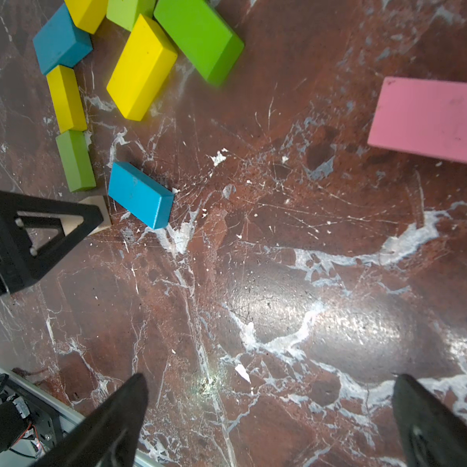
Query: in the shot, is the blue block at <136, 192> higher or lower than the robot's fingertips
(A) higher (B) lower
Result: A
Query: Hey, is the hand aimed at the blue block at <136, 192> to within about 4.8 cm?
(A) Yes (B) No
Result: B
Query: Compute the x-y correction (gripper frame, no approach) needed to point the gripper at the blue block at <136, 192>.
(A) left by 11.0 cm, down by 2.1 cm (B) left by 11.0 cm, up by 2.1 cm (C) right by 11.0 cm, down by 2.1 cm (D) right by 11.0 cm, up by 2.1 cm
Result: B
